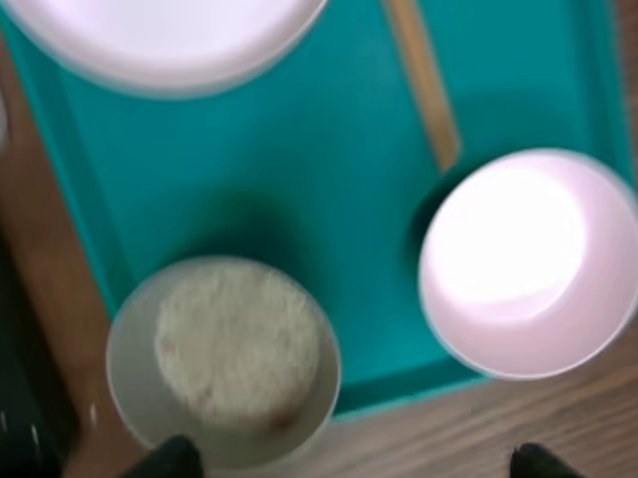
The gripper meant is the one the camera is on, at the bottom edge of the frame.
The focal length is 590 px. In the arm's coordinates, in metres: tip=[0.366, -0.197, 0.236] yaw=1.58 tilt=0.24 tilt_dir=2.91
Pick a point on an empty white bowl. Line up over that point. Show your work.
Empty white bowl: pixel (532, 263)
Spot straight below the gripper: (331, 226)
Error right in the picture ≈ 0.116 m
Error up in the picture ≈ -0.020 m
Picture right, in the arm's axes = (cos(yaw), sin(yaw)) = (cos(1.58), sin(1.58)) = (-0.009, 1.000)
Picture up, in the arm's axes = (-sin(yaw), cos(yaw)) = (-1.000, -0.009)
Move = error right × picture right + error up × picture up = 0.116 × (-0.009, 1.000) + (-0.020) × (-1.000, -0.009) = (0.019, 0.116) m
Goal = tip + move = (0.366, -0.197) + (0.019, 0.116) = (0.385, -0.081) m
Distance to move = √(0.019² + 0.116²) = 0.118 m
Lined up already (within 0.02 m)? 0.118 ≥ 0.02, so no
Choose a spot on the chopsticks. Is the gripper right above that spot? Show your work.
Chopsticks: pixel (408, 53)
Spot straight below the gripper: (331, 226)
Error right in the picture ≈ 0.040 m
Error up in the picture ≈ 0.095 m
Picture right, in the arm's axes = (cos(yaw), sin(yaw)) = (cos(1.58), sin(1.58)) = (-0.009, 1.000)
Picture up, in the arm's axes = (-sin(yaw), cos(yaw)) = (-1.000, -0.009)
Move = error right × picture right + error up × picture up = 0.040 × (-0.009, 1.000) + 0.095 × (-1.000, -0.009) = (-0.095, 0.039) m
Goal = tip + move = (0.366, -0.197) + (-0.095, 0.039) = (0.271, -0.158) m
Distance to move = √((-0.095)² + 0.039²) = 0.103 m
Lined up (within 0.02 m)? 0.103 ≥ 0.02, so no
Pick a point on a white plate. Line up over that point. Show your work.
White plate: pixel (169, 0)
Spot straight below the gripper: (331, 226)
Error right in the picture ≈ -0.084 m
Error up in the picture ≈ 0.119 m
Picture right, in the arm's axes = (cos(yaw), sin(yaw)) = (cos(1.58), sin(1.58)) = (-0.009, 1.000)
Picture up, in the arm's axes = (-sin(yaw), cos(yaw)) = (-1.000, -0.009)
Move = error right × picture right + error up × picture up = -0.084 × (-0.009, 1.000) + 0.119 × (-1.000, -0.009) = (-0.118, -0.085) m
Goal = tip + move = (0.366, -0.197) + (-0.118, -0.085) = (0.248, -0.282) m
Distance to move = √((-0.118)² + (-0.085)²) = 0.145 m
Lined up already (within 0.02 m)? 0.145 ≥ 0.02, so no
